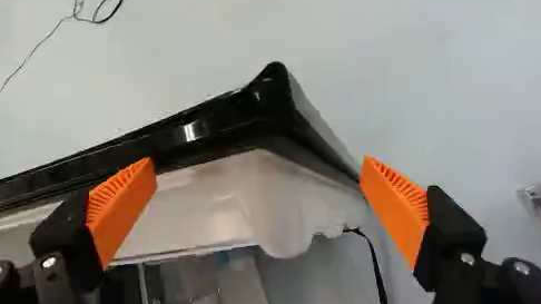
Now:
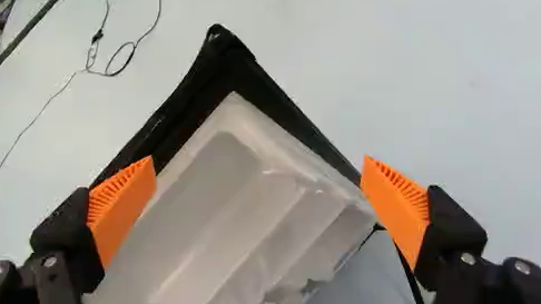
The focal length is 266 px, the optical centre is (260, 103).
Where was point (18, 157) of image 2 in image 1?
[6, 101]
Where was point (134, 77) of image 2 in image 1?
[122, 26]
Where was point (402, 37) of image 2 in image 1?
out of view
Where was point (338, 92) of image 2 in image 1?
[317, 43]
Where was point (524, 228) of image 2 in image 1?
[462, 163]
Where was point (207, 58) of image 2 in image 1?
moved
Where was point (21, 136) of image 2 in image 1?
[8, 80]
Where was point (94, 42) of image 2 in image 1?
out of view
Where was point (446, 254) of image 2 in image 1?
on the gripper
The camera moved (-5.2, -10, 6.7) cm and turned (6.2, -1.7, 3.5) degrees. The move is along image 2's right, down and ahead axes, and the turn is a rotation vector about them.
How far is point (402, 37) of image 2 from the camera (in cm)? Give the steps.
In image 1: out of view, so can't triangulate
Estimated depth ≈ 101.3 cm
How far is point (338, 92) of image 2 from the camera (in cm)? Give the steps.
In image 1: (317, 43)
Lens distortion: small
Without the rotation = (317, 43) rotated by (-6.2, 1.7, -3.5) degrees = (321, 69)
Parallax in y = 69 − 92 = -23 px
Pixels from centre = 69 − 103 = -34 px
Depth = (focal length × move down − pixels from centre × move ahead) / parallax = (266 × (-10) − (-34) × 6.7) / (-23) = (-2660 − (-227.8)) / (-23) = -2432.2 / (-23) = 105.7 cm
